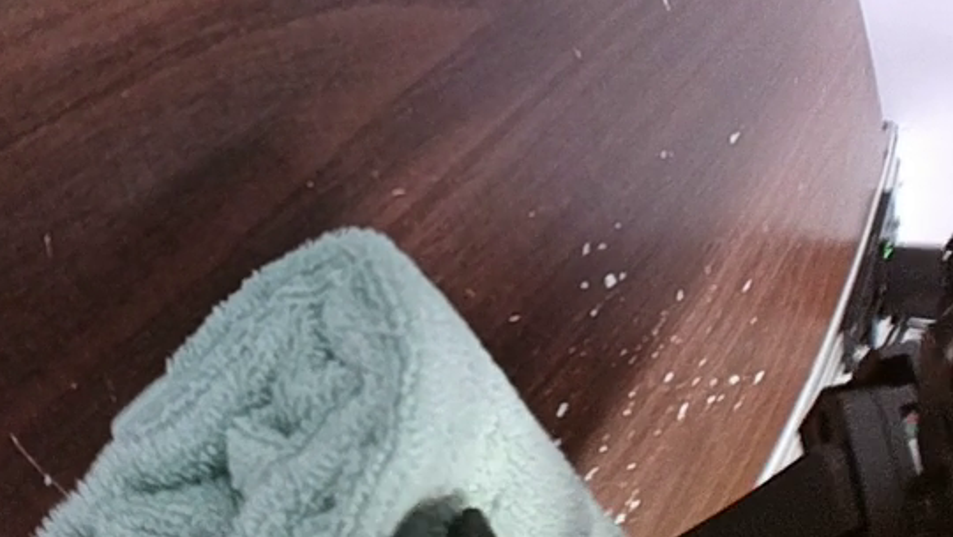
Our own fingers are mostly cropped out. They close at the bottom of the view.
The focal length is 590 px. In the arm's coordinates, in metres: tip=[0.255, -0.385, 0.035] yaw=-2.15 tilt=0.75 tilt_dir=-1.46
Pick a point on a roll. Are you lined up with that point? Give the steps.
Roll: at (302, 430)
Where the gripper would land if lowered straight down: (420, 534)
Error right in the picture ~ -0.023 m
Error up in the picture ~ 0.024 m
Picture right, in the arm's axes = (cos(yaw), sin(yaw)) = (cos(-2.15), sin(-2.15)) = (-0.547, -0.837)
Picture up, in the arm's axes = (-sin(yaw), cos(yaw)) = (0.837, -0.547)
Move = error right * picture right + error up * picture up = -0.023 * (-0.547, -0.837) + 0.024 * (0.837, -0.547) = (0.033, 0.006) m
Target = tip + move = (0.255, -0.385) + (0.033, 0.006) = (0.288, -0.379) m
Length of the move = sqrt(0.033**2 + 0.006**2) = 0.034 m
Lined up (within 0.02 m)? 0.034 >= 0.02, so no
